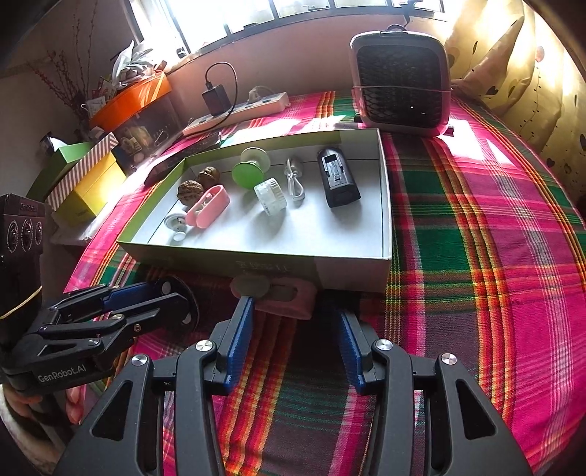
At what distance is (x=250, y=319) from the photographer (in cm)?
11.0

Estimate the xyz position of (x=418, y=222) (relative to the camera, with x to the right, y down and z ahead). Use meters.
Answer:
(0.095, -0.018, 0.150)

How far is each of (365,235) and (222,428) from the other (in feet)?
0.52

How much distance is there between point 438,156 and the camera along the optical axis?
0.624 ft

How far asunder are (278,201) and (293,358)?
0.12 meters

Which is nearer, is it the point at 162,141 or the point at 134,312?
the point at 134,312

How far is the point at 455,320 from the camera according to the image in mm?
100

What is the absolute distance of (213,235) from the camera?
197 millimetres

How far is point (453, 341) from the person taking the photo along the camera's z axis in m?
0.09

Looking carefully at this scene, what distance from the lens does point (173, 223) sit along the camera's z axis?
20.0 centimetres

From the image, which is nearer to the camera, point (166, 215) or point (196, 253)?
point (196, 253)

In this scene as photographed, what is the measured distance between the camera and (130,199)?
340 mm

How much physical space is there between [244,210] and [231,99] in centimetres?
50.4

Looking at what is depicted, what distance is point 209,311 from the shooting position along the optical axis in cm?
15.0

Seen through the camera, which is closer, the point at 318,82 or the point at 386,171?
the point at 386,171

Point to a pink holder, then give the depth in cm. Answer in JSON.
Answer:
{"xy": [289, 298], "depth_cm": 12.1}

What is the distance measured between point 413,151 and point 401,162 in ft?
0.10

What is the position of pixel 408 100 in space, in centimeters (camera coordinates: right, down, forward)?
(12.9, -16.0, 18.6)
